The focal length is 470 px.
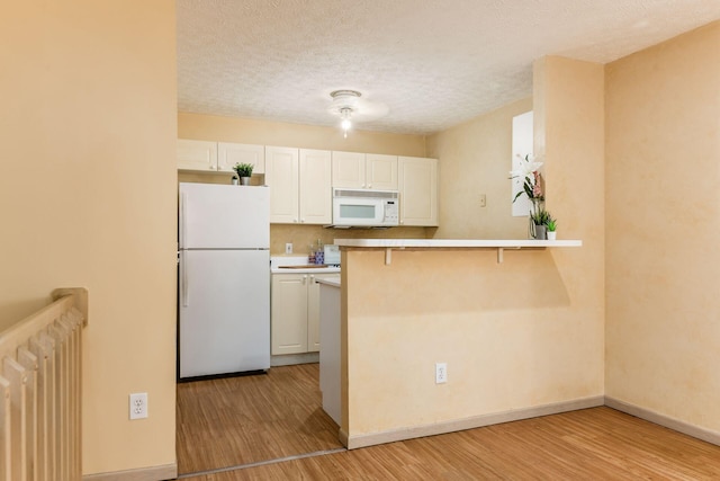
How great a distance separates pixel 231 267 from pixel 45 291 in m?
2.02

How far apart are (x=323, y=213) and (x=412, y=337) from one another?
7.97 feet

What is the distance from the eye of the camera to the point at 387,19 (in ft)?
8.89

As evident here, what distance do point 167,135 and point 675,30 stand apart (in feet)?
9.74

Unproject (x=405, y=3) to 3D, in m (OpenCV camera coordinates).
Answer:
(0.24, -1.26, 2.53)

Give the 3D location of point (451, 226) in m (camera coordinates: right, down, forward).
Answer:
(1.02, -0.15, 5.29)

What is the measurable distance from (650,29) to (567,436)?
247 cm

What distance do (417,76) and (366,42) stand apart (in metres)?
0.73

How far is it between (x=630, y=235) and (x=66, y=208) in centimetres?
337

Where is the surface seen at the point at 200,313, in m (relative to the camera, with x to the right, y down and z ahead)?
(-1.35, 0.62, 4.02)

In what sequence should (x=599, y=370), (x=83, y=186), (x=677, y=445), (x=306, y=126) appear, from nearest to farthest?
(x=83, y=186), (x=677, y=445), (x=599, y=370), (x=306, y=126)

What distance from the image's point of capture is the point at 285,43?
3031 millimetres

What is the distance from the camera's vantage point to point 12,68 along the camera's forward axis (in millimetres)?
2076

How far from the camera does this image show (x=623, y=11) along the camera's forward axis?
2586 millimetres

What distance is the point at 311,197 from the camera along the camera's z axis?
16.2 ft

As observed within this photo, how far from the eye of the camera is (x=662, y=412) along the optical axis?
3.02 m

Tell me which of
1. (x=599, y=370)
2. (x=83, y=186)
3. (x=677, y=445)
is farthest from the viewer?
(x=599, y=370)

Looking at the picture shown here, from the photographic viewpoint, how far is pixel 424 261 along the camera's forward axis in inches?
113

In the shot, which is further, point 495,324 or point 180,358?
point 180,358

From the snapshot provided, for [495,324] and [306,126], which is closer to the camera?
[495,324]

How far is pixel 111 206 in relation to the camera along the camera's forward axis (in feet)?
7.38

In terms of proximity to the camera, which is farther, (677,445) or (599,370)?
(599,370)

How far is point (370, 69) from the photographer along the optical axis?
3.48 m
